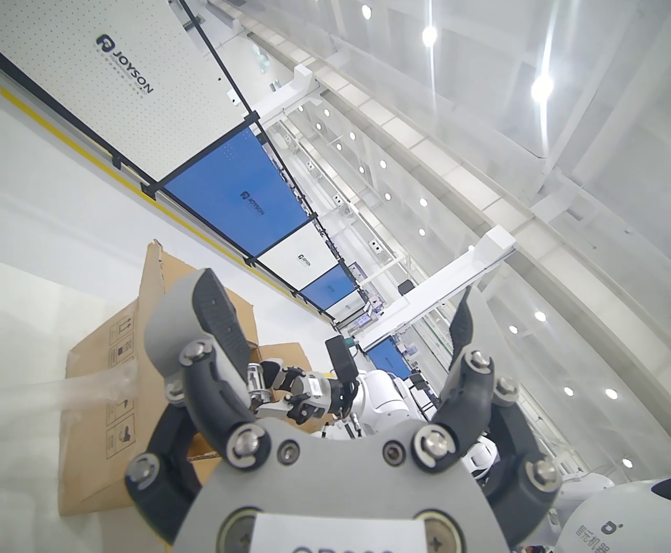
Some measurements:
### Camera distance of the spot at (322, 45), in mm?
10190 mm

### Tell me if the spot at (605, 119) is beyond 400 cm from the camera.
yep

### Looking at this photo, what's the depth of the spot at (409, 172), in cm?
1007.3 cm

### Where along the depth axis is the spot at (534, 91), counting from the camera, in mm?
6496 mm

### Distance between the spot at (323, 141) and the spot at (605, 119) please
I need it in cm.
1020.4 cm

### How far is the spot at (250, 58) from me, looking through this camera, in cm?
1043.8 cm

